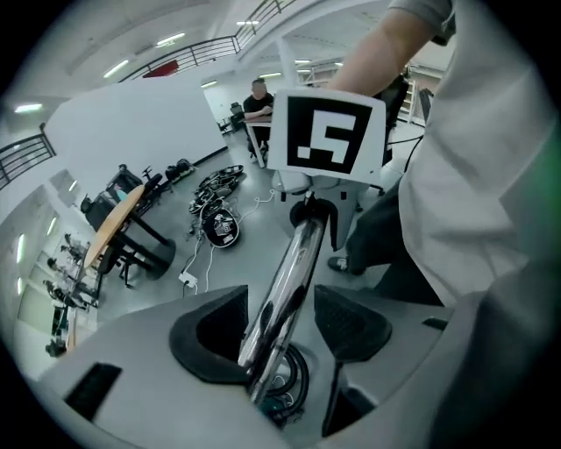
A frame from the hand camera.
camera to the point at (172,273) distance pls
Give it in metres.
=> 1.129
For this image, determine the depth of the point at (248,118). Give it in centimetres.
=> 155.4
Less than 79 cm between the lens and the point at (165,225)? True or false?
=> False
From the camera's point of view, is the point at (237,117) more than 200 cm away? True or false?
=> True
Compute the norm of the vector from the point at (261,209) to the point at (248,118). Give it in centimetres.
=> 133.0
